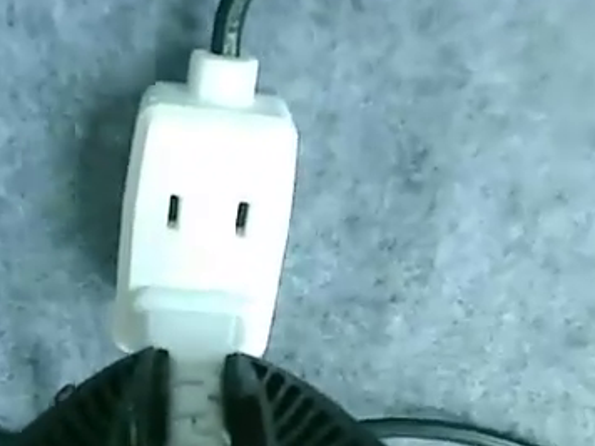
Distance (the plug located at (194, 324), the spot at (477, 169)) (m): 0.06
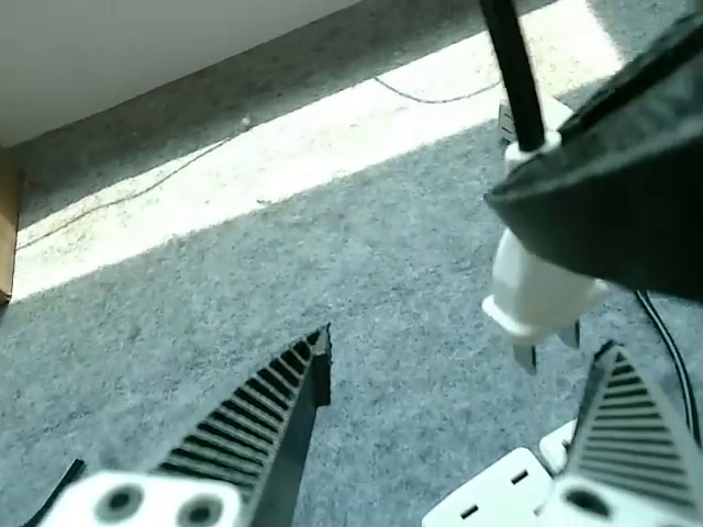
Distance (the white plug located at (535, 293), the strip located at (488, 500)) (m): 0.11
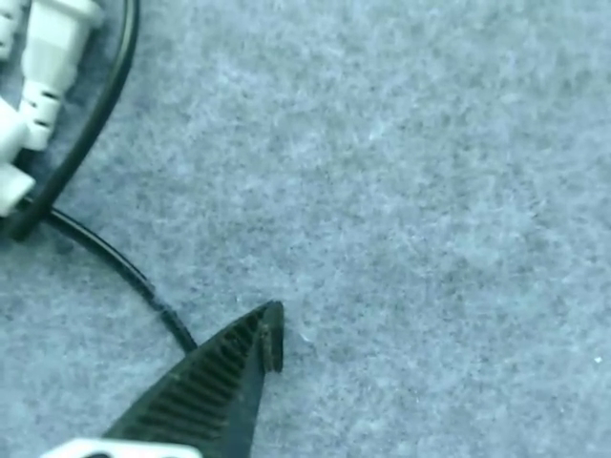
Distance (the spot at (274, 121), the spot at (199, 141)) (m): 0.02
